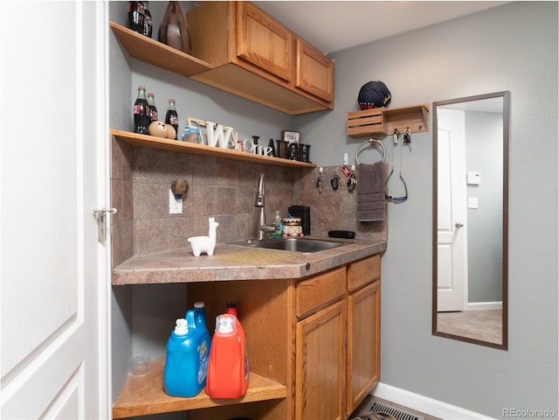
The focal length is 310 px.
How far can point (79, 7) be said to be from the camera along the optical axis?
869mm

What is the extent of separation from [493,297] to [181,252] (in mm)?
1758

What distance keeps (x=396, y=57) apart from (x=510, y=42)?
24.2 inches

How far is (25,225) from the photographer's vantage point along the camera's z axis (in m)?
0.62

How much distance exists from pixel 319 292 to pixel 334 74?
65.7 inches

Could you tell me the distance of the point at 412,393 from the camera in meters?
2.01

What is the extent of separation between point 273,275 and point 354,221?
1.19 metres

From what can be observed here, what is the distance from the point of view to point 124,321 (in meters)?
1.31

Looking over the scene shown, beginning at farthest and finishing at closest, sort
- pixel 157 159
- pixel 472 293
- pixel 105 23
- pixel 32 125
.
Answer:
pixel 472 293
pixel 157 159
pixel 105 23
pixel 32 125

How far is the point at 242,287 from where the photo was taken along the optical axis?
1.35 metres

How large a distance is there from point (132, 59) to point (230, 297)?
1.17m

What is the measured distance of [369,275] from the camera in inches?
75.7

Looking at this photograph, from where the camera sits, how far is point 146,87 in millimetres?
1503

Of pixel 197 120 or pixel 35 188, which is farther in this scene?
pixel 197 120

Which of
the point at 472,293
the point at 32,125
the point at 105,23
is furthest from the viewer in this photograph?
the point at 472,293

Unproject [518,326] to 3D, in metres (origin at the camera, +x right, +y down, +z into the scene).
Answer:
(1.31, 0.64, 1.71)

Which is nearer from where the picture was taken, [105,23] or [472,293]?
[105,23]

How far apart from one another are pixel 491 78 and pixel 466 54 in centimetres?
21

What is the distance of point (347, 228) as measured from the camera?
2264 mm

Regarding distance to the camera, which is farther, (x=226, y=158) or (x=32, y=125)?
(x=226, y=158)

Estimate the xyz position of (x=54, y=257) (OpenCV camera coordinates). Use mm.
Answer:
(-526, 111, 730)

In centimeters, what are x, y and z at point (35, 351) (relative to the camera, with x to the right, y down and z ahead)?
(-51, 29, 65)

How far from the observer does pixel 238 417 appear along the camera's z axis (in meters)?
1.36
